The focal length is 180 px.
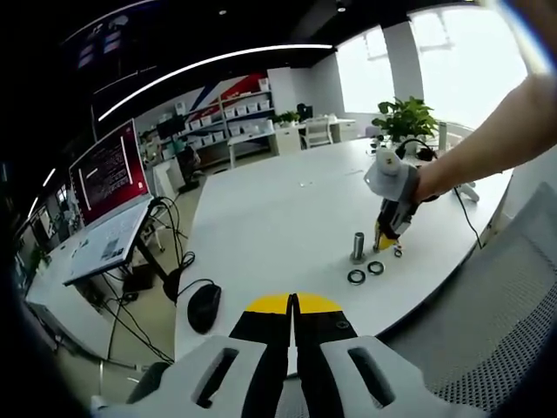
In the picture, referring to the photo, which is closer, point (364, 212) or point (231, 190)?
point (364, 212)

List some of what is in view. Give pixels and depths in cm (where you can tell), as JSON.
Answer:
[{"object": "black mouse", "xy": [205, 309], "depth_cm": 28.1}, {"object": "open laptop", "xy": [109, 209]}, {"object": "stud", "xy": [358, 246], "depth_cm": 34.0}, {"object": "potted plant", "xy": [405, 113], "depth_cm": 78.4}]

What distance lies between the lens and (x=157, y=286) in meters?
1.471

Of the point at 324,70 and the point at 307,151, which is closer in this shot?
the point at 307,151

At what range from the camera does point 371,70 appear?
100.26 inches

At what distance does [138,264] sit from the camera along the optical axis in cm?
165.5

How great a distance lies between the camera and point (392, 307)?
24.9 cm

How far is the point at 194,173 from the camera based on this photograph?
413.5 cm

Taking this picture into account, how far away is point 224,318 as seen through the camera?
0.291 metres

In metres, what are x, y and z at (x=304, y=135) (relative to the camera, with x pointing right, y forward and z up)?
(0.255, 3.141, 1.380)

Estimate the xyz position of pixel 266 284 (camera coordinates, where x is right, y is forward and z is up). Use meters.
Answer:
(-0.047, 0.352, -0.147)

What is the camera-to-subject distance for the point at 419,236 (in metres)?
0.371

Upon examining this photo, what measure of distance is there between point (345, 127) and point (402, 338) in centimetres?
349.1

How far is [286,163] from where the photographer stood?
3.428 ft

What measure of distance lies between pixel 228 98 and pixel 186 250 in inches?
215.24

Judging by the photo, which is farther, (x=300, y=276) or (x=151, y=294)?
(x=151, y=294)

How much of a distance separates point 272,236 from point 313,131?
2.980m

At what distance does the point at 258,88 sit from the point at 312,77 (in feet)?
5.618
